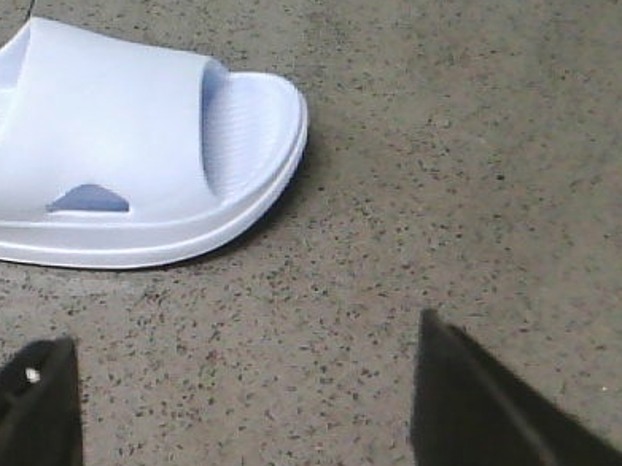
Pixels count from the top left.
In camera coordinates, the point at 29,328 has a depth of 28.9 centimetres.
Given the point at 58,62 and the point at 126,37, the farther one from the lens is the point at 126,37.
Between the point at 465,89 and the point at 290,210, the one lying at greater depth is the point at 465,89.
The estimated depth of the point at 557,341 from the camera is 31.4 centimetres.
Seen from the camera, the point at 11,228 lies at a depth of 29.1 centimetres.
